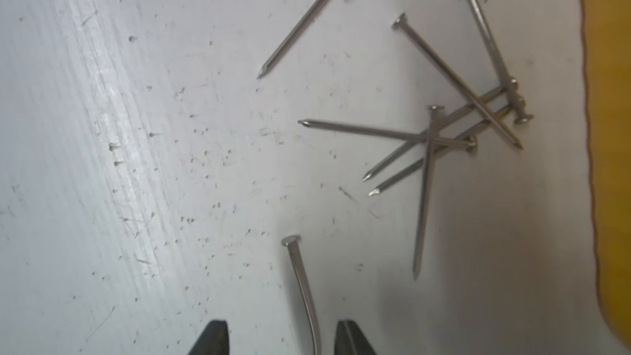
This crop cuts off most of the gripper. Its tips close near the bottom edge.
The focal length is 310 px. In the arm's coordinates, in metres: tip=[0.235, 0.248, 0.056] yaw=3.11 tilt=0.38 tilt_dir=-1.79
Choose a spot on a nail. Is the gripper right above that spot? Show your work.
Nail: pixel (290, 240)
Spot straight below the gripper: (274, 272)
Error right in the image ≈ 0.006 m
Error up in the image ≈ 0.014 m
Image right, in the arm's axes = (cos(yaw), sin(yaw)) = (cos(3.11), sin(3.11)) = (-1.000, 0.032)
Image up, in the arm's axes = (-sin(yaw), cos(yaw)) = (-0.032, -1.000)
Move = error right · image right + error up · image up = 0.006 · (-1.000, 0.032) + 0.014 · (-0.032, -1.000) = (-0.006, -0.014) m
Target = tip + move = (0.235, 0.248) + (-0.006, -0.014) = (0.229, 0.234) m
Distance to move = √((-0.006)² + (-0.014)²) = 0.015 m
Lined up (within 0.02 m)? 0.015 < 0.02, so yes
